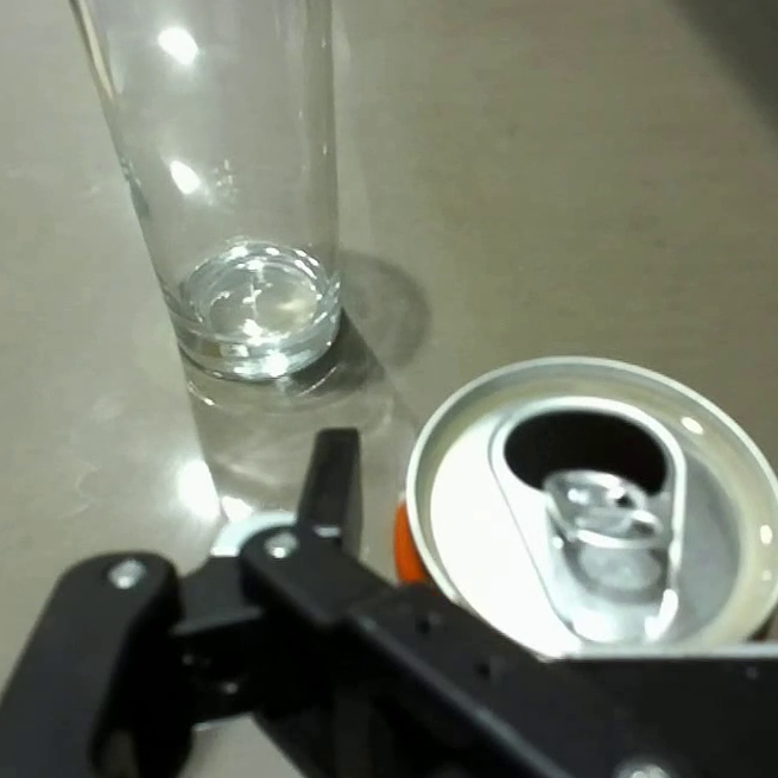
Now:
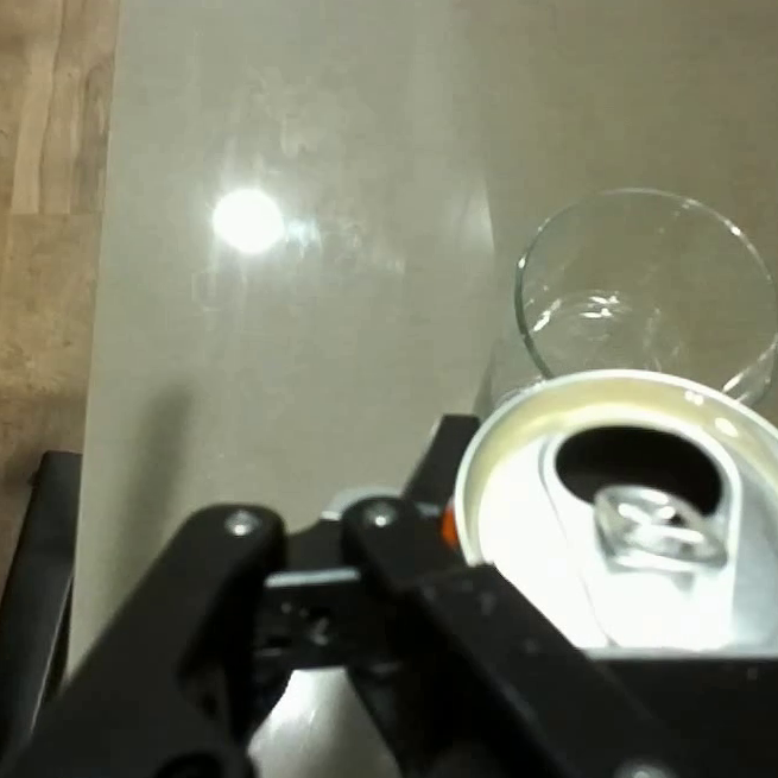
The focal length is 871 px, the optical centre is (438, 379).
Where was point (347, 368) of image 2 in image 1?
[69, 260]
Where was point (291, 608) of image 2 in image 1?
on the gripper
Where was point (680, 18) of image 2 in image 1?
[435, 18]
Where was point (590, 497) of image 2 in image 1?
moved
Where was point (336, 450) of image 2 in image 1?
[43, 322]
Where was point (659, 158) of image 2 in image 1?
[414, 99]
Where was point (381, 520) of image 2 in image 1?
on the gripper
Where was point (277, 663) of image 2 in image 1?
on the gripper
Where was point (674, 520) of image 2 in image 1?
moved
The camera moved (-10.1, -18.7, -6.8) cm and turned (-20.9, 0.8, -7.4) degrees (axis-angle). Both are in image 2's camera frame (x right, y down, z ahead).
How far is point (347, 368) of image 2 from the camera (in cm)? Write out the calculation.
Match in image 1: (69, 260)
Lens distortion: small
With the camera's turn undone = (69, 260) rotated by (20.9, -0.8, 7.4) degrees = (45, -157)
Parallax in y = -157 - 368 = -525 px
Pixels from centre = -157 - 379 = -536 px
Depth = (focal length × move down - pixels from centre × move ahead) / parallax = (871 × (-18.7) - (-536) × (-6.8)) / (-525) = (-16287.7 - 3644.8) / (-525) = -19932.5 / (-525) = 38.0 cm
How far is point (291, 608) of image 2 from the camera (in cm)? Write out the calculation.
Match in image 1: it moves with the camera, so can't triangulate
Depth by eye ≈ 11.7 cm
